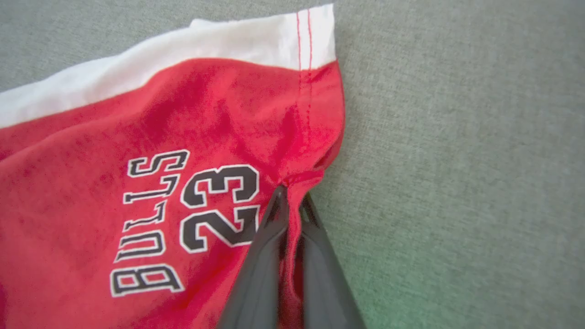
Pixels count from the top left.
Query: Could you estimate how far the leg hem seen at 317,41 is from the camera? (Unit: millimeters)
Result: around 104 mm
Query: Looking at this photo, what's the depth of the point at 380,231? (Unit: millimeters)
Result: around 96 mm
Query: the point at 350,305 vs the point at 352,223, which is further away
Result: the point at 352,223
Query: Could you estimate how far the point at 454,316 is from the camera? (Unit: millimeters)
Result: around 89 mm
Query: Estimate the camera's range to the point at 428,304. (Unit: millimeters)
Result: around 90 mm
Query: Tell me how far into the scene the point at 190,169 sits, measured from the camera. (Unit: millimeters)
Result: around 96 mm
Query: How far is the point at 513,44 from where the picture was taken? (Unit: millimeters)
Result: around 108 mm
